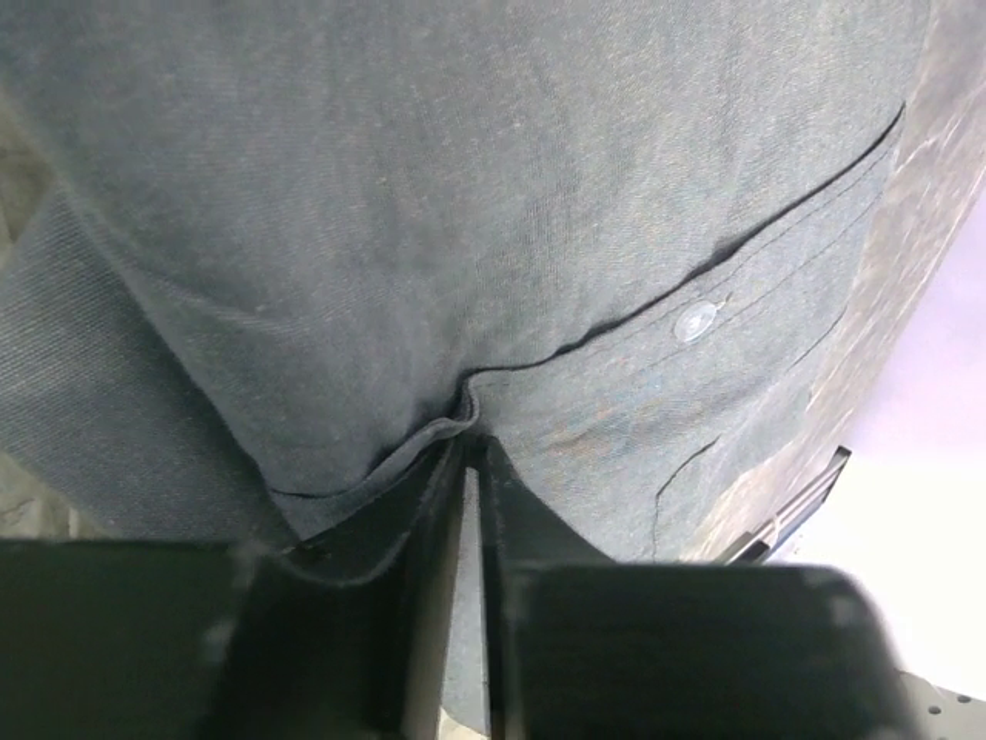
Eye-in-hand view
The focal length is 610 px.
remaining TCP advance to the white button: 4.6 cm.
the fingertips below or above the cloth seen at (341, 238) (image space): Below.
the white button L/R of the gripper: Right.
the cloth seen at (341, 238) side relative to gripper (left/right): Left.
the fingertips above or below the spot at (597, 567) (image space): Above.
